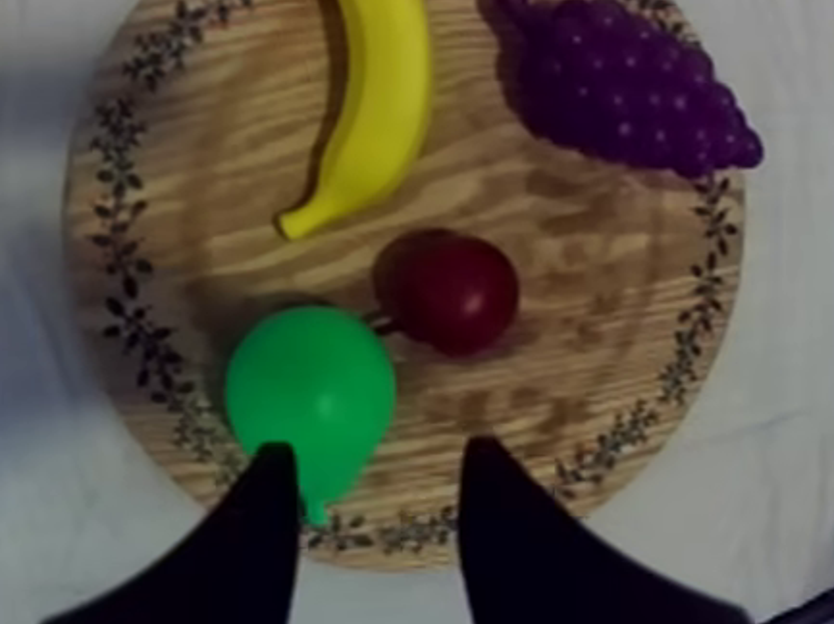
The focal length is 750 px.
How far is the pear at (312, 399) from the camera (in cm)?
30.0
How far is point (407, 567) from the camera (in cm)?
35.1
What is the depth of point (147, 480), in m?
0.328
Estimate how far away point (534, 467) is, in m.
0.361
